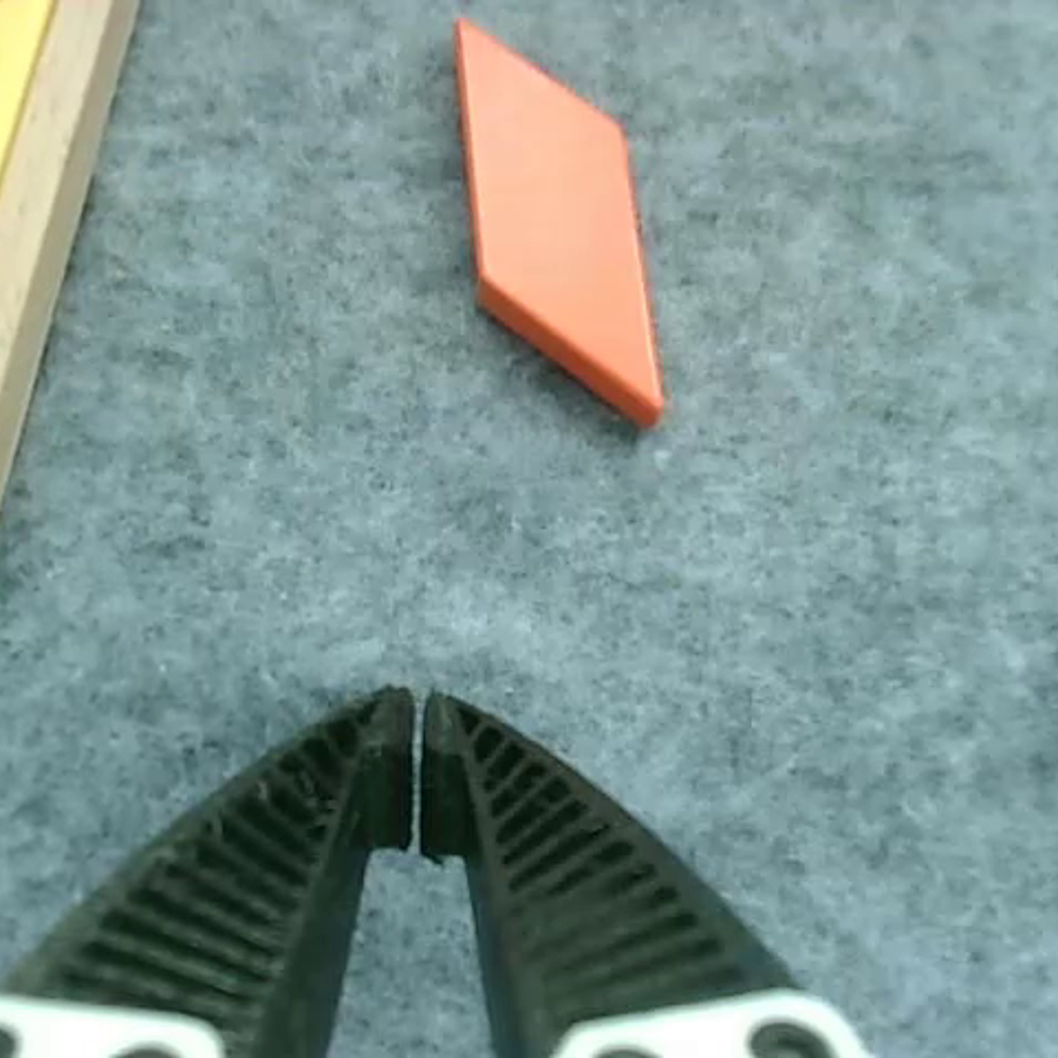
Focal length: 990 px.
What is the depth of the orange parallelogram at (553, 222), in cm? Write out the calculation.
Physical size: about 2.6 cm
Edges: (472, 234), (637, 210)
Size in the image = sqrt((637 - 472)^2 + (234 - 210)^2) = 167 px
Depth = focal length * physical size / size in the image = 990 * 2.6 / 167 = 15.4 cm
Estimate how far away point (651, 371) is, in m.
0.148
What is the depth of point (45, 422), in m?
0.157
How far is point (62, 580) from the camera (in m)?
0.151
